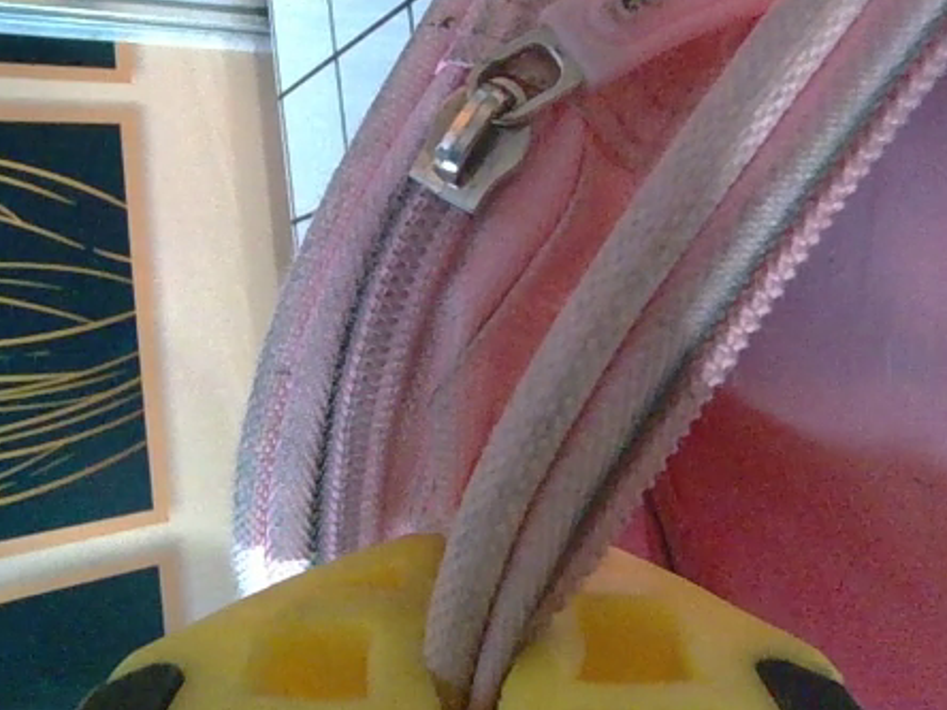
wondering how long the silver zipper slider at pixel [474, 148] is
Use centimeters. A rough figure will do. 2
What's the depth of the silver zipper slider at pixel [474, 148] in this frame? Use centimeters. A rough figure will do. 9
